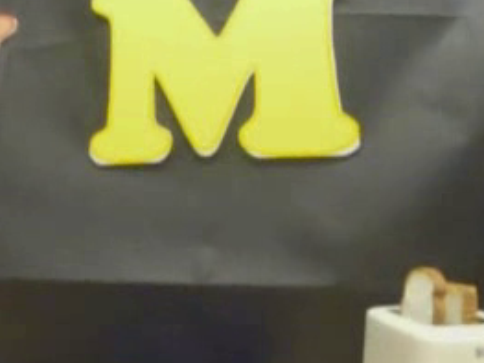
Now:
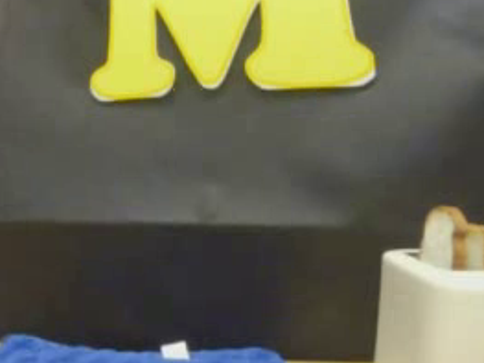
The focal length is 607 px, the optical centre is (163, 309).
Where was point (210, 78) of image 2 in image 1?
[205, 145]
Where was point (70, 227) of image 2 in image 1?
[67, 283]
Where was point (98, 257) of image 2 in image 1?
[94, 312]
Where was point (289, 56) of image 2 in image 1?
[280, 126]
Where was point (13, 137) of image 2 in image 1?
[12, 194]
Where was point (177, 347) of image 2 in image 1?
out of view
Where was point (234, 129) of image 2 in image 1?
[227, 194]
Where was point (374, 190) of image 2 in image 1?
[357, 251]
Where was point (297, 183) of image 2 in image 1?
[285, 244]
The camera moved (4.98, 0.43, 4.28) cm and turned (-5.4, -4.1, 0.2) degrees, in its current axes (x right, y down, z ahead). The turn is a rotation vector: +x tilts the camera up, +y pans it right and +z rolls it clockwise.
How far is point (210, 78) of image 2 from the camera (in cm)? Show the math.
Same point in image 1: (205, 145)
Lens distortion: too large to triangulate
Estimated depth ≈ 69.9 cm
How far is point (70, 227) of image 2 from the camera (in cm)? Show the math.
Same point in image 1: (67, 283)
Lens distortion: too large to triangulate
Estimated depth ≈ 80.1 cm
